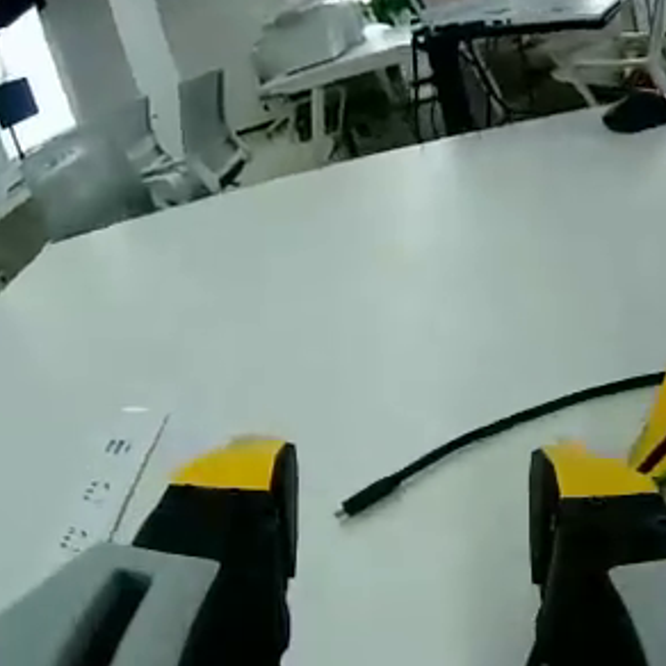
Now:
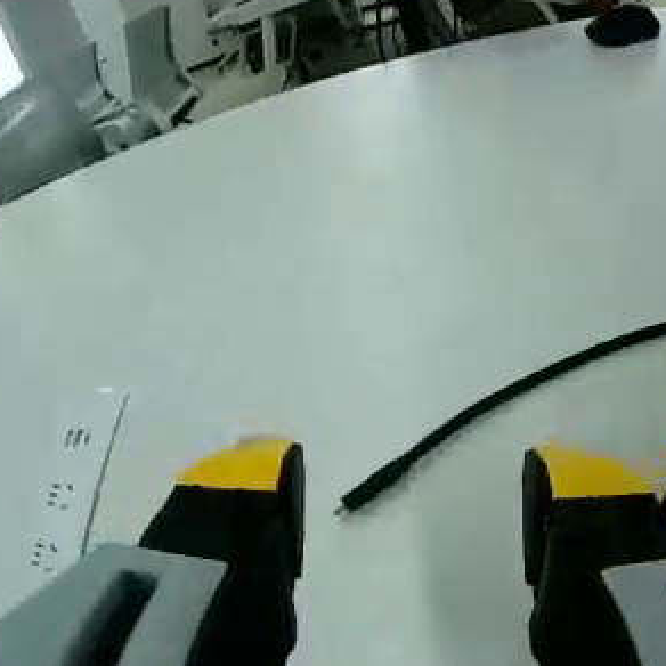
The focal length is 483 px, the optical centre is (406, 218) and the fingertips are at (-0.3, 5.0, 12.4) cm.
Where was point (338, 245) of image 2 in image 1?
[366, 301]
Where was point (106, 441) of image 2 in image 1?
[144, 450]
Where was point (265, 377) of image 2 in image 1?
[291, 404]
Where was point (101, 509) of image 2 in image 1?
[132, 505]
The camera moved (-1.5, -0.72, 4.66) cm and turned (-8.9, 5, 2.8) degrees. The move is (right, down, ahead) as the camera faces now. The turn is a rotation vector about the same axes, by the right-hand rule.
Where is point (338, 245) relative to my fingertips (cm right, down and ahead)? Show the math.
Match in image 1: (366, 301)
Lens distortion: too large to triangulate
Depth by eye ~ 31.4 cm
Right of the camera = (x - centre x) * depth / focal length = (338 - 406) * 31.4 / 483 = -4.4 cm
Down from the camera = (y - centre y) * depth / focal length = (245 - 218) * 31.4 / 483 = 1.8 cm
Offset = (right, down, depth) - fingertips = (-4.4, 1.8, 31.4) - (-0.3, 5.0, 12.4) = (-4.1, -3.2, 19.0) cm
Is that point where the fingertips would close? no
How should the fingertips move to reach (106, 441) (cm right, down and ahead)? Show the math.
Match in image 1: (144, 450)
Lens distortion: too large to triangulate
Depth by eye ~ 22.1 cm
Right of the camera ~ -17.7 cm
Down from the camera ~ 13.1 cm
Offset = (right, down, depth) - fingertips = (-17.7, 13.1, 22.1) - (-0.3, 5.0, 12.4) = (-17.4, 8.1, 9.7) cm
Is that point where the fingertips would close? no
